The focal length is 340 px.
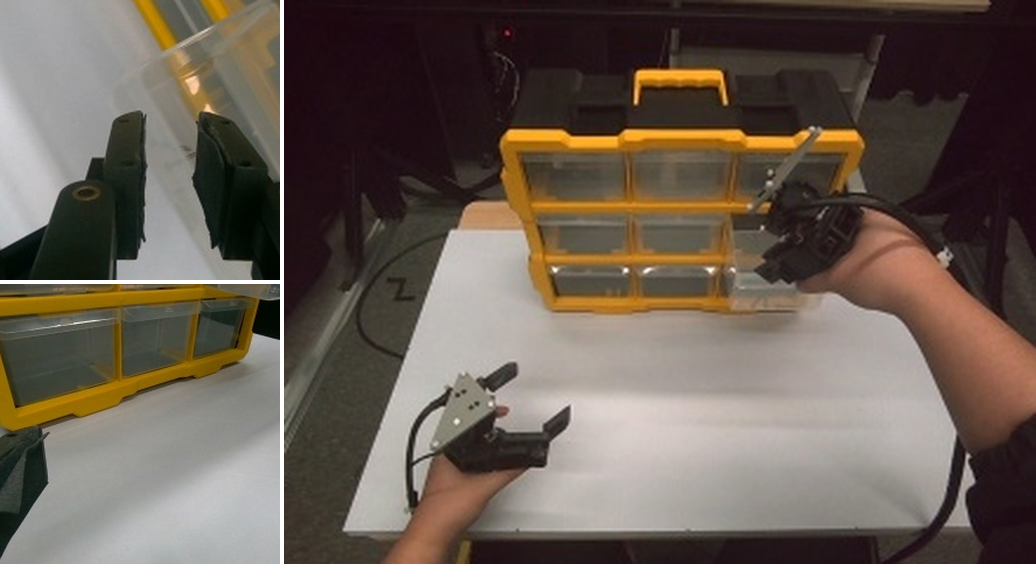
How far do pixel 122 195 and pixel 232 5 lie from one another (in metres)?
0.18

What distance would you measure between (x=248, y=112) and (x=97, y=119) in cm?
14.4

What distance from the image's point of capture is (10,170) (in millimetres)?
301

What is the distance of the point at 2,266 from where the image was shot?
0.207 feet

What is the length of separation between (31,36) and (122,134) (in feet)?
0.83

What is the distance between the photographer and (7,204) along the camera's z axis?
0.30 meters

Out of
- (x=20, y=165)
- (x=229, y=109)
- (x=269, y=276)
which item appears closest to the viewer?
(x=269, y=276)

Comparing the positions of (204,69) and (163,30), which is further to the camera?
(163,30)

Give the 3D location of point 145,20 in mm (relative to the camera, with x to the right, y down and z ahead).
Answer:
(5, -118, 332)

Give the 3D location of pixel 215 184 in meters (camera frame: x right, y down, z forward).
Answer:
(0.020, 0.012, 0.089)

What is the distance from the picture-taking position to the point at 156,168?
324 millimetres

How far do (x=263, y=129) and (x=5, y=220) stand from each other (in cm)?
22.7

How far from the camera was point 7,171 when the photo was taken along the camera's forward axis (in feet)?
0.99

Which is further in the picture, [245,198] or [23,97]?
[23,97]

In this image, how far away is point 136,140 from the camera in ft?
0.31

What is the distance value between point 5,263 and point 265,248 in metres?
0.06

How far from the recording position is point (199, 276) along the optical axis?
32.5 centimetres

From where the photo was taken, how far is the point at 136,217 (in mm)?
85

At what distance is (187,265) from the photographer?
0.32m

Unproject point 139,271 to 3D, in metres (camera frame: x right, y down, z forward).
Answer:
(-0.001, 0.122, 0.315)

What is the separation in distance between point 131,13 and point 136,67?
0.06 m

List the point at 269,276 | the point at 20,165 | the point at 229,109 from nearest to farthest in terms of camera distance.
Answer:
1. the point at 269,276
2. the point at 229,109
3. the point at 20,165
